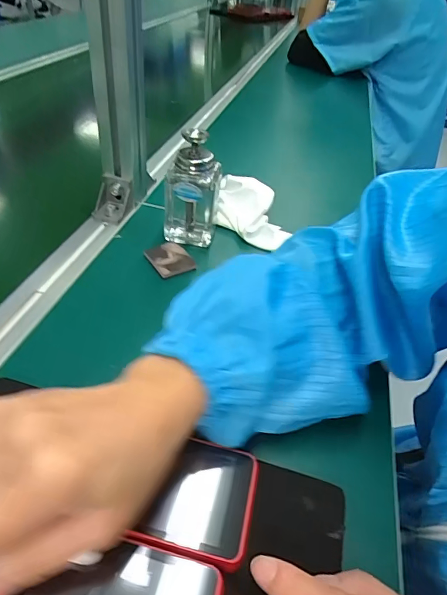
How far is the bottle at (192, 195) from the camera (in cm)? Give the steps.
Opposite edges: (200, 128), (183, 244)
Real size ≈ 12.5 cm
Size in the image = sqrt((200 - 183)^2 + (244 - 128)^2) = 117 px
Focal length ≈ 410 px
Depth = focal length * real size / size in the image = 410 * 12.5 / 117 = 43.8 cm
